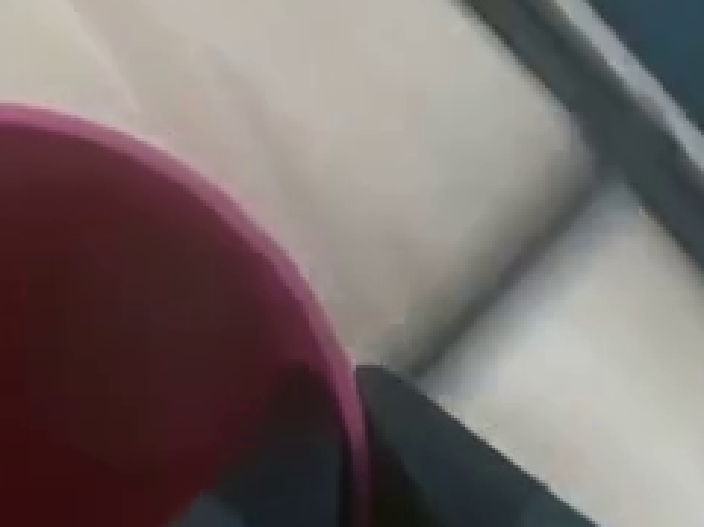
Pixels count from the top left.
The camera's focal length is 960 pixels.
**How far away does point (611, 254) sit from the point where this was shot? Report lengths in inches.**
15 in

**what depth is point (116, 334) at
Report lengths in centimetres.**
14 cm

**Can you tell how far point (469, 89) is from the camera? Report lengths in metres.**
0.38 m

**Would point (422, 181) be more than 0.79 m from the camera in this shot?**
no

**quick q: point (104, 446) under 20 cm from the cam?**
yes

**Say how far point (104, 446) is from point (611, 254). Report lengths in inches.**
11 in

